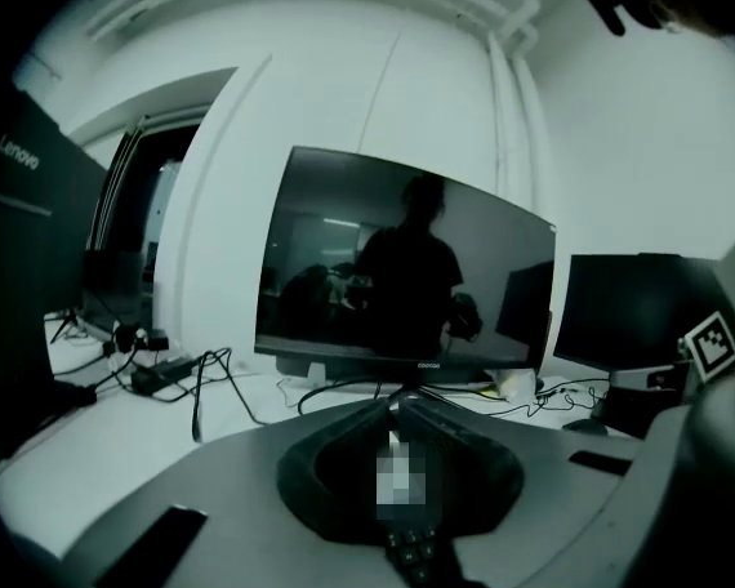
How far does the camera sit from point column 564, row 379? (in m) 0.474 m
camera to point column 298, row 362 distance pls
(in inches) 16.0 in
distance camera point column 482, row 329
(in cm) 33.9 cm
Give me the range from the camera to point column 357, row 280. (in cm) 31.8 cm
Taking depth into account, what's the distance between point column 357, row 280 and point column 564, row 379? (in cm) 83.3 cm
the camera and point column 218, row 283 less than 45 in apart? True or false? true
